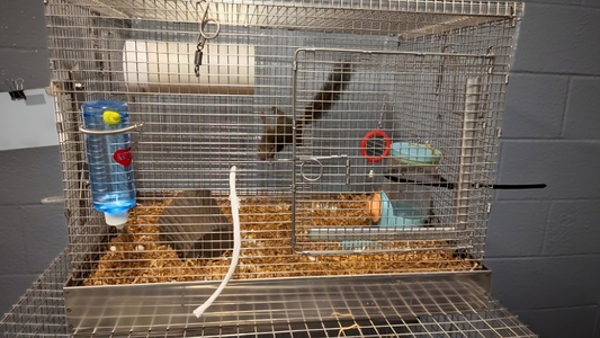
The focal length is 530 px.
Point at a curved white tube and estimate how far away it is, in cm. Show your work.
Location: (234, 245)
Edges: (199, 317), (235, 167)
Apparent span = √((235 - 199)² + (317 - 167)²) = 154 px
True span ≈ 21.4 cm
Depth = focal length · true span / apparent span = 530 · 21.4 / 154 = 73.6 cm
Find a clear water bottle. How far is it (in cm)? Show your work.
Location: (109, 159)
Edges: (103, 100), (117, 227)
Apparent span = √((117 - 103)² + (227 - 100)²) = 128 px
True span ≈ 17.7 cm
Depth = focal length · true span / apparent span = 530 · 17.7 / 128 = 73.3 cm
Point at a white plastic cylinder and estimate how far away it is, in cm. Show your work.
Location: (180, 68)
Edges: (123, 64), (253, 71)
Apparent span = √((253 - 123)² + (71 - 64)²) = 130 px
True span ≈ 19.6 cm
Depth = focal length · true span / apparent span = 530 · 19.6 / 130 = 79.9 cm
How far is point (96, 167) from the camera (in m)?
0.74
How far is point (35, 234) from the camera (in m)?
1.08
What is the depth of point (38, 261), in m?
1.10
